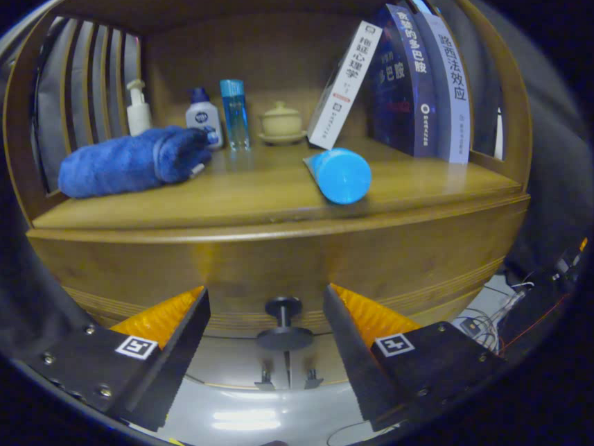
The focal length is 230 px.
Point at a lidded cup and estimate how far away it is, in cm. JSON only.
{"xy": [281, 121], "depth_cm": 33.7}
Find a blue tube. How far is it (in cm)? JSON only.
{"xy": [340, 175], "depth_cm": 12.3}
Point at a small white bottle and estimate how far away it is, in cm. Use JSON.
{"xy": [204, 117], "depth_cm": 36.7}
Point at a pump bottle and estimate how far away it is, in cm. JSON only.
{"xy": [138, 109], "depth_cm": 32.9}
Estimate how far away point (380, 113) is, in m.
0.322
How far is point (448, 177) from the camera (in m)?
0.158
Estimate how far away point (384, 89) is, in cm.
28.0
